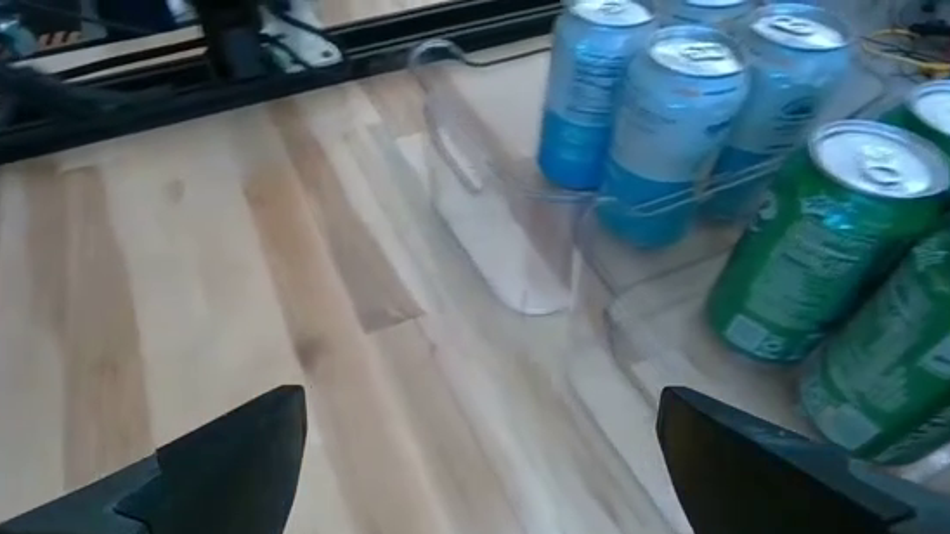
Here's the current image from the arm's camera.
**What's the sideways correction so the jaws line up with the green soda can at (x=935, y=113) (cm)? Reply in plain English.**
Centering the tool tip on the green soda can at (x=935, y=113) calls for a sideways translation of 22.7 centimeters right.

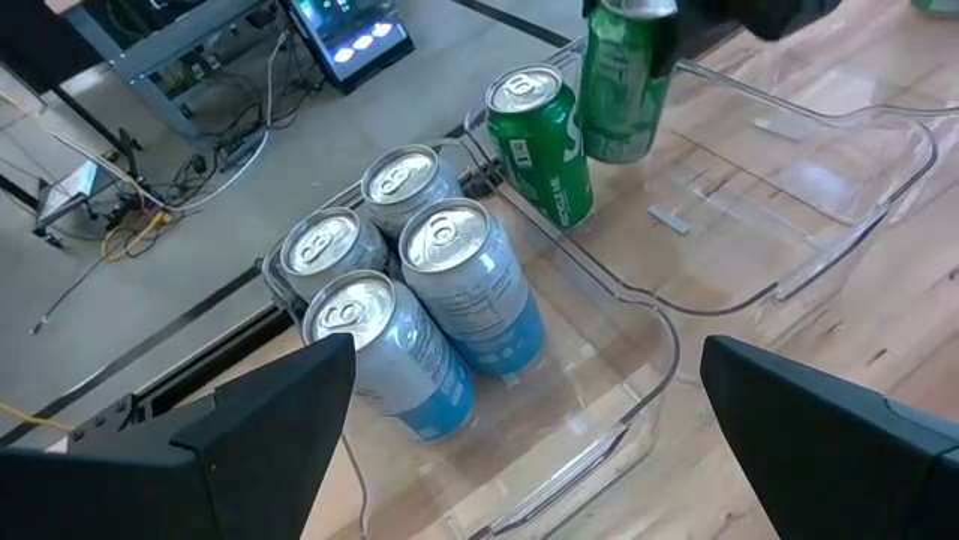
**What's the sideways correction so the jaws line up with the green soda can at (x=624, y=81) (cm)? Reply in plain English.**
Centering the tool tip on the green soda can at (x=624, y=81) calls for a sideways translation of 8.4 centimeters right.

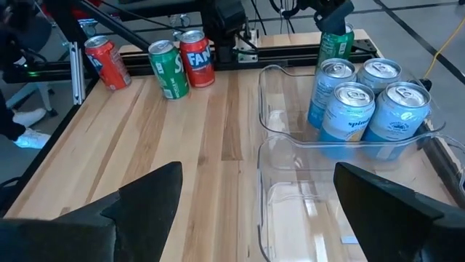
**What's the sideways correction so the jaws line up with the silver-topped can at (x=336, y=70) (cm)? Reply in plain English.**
Centering the tool tip on the silver-topped can at (x=336, y=70) calls for a sideways translation of 15.0 centimeters right.

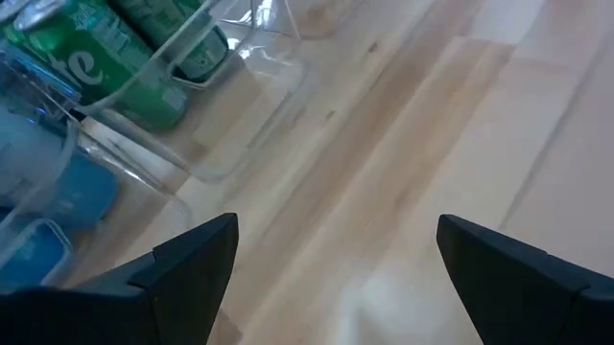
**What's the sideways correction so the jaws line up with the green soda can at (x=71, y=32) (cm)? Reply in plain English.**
Centering the tool tip on the green soda can at (x=71, y=32) calls for a sideways translation of 17.9 centimeters left.

